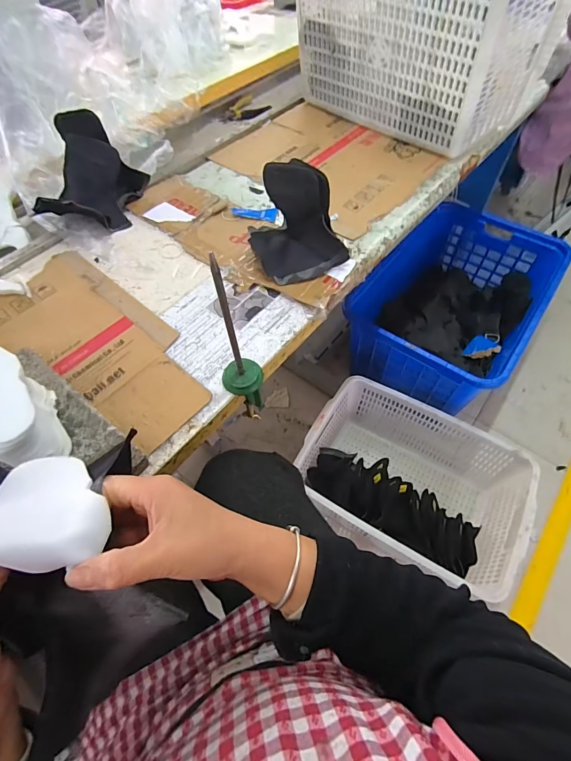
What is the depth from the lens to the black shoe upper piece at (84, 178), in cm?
74.5
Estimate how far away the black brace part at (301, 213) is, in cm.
65.7
